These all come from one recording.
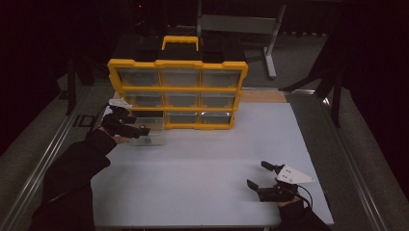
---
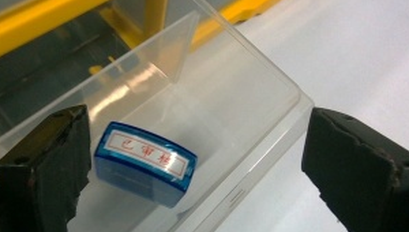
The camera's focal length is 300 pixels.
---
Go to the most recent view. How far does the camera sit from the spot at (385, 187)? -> 7.2 centimetres
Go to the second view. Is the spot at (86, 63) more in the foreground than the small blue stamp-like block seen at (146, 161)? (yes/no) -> No
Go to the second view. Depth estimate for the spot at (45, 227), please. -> 6.6 centimetres
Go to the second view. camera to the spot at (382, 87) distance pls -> 29.7 centimetres
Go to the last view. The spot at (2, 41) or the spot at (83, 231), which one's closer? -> The spot at (2, 41)
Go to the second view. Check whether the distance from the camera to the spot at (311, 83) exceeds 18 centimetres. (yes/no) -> Yes
